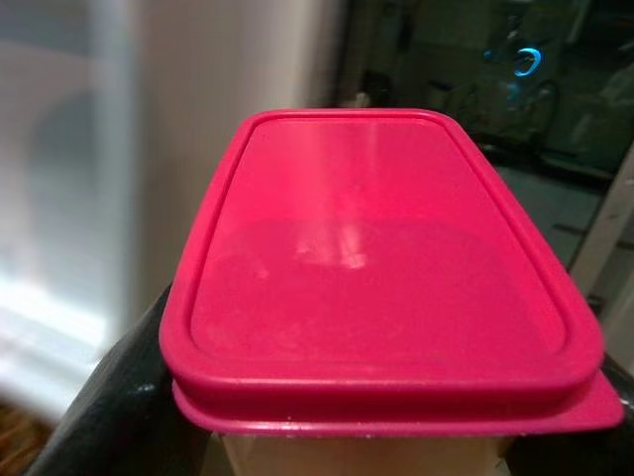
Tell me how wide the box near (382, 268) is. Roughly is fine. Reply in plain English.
To fit around the box near (382, 268), the fingers should spread 0.06 metres.

